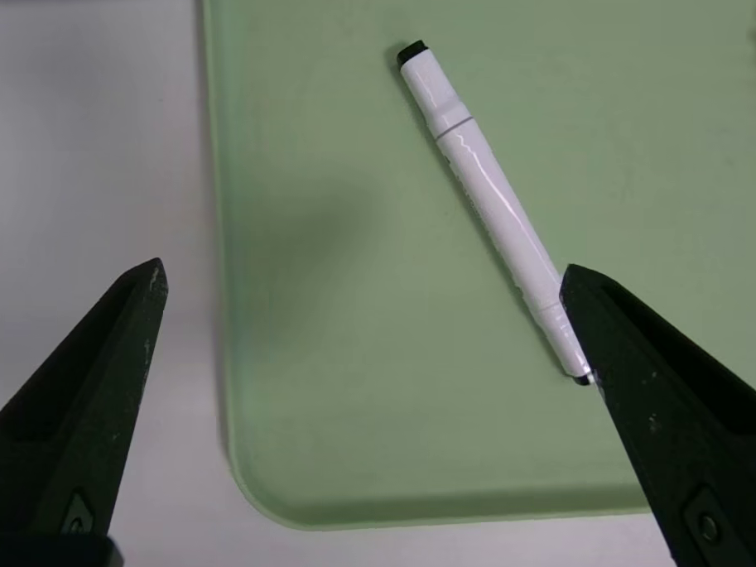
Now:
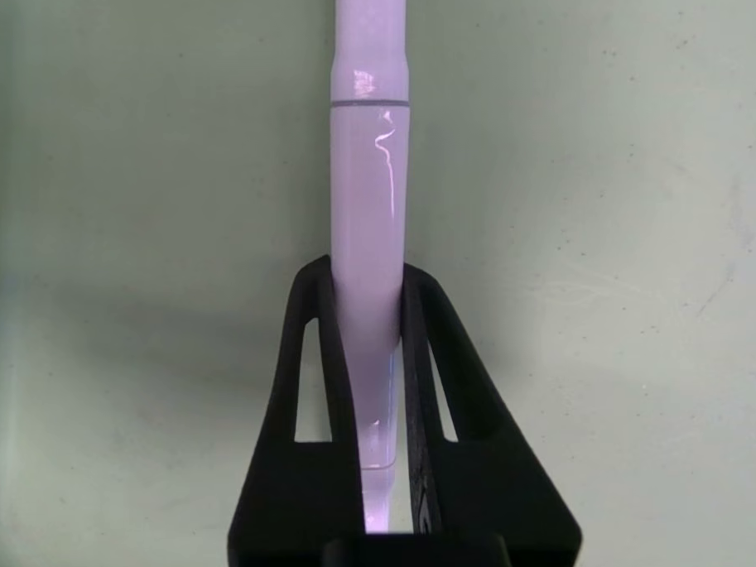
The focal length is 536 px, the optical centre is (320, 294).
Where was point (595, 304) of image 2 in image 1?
[540, 217]
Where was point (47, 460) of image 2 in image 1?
[267, 401]
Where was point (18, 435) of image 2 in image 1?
[248, 389]
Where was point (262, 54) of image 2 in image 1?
[343, 144]
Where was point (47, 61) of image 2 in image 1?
[240, 174]
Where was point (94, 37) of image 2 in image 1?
[261, 158]
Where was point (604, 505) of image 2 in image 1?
hidden
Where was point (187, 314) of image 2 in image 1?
[333, 284]
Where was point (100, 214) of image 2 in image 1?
[277, 242]
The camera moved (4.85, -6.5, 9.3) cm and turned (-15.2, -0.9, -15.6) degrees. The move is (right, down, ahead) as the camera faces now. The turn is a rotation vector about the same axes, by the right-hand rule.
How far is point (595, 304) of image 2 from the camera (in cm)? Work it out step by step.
In image 1: (540, 217)
Lens distortion: small
With the camera's turn undone = (540, 217) rotated by (15.2, 0.9, 15.6) degrees = (597, 133)
Shift in y = 133 - 304 = -171 px
Pixels from centre = 133 - 294 = -161 px
Depth = (focal length * move down - pixels from centre * move ahead) / shift = (536 * (-6.5) - (-161) * 9.3) / (-171) = (-3484 - (-1497.3)) / (-171) = -1986.7 / (-171) = 11.6 cm
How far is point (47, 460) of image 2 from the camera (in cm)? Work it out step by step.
In image 1: (267, 401)
Lens distortion: small
With the camera's turn undone = (267, 401) rotated by (15.2, 0.9, 15.6) degrees = (269, 242)
Shift in x = 269 - 47 = 222 px
Pixels from centre = 269 - 320 = -51 px
Depth = (focal length * move right - pixels from centre * move ahead) / shift = (536 * 4.85 - (-51) * 9.3) / 222 = (2599.6 - (-474.3)) / 222 = 3073.9 / 222 = 13.8 cm
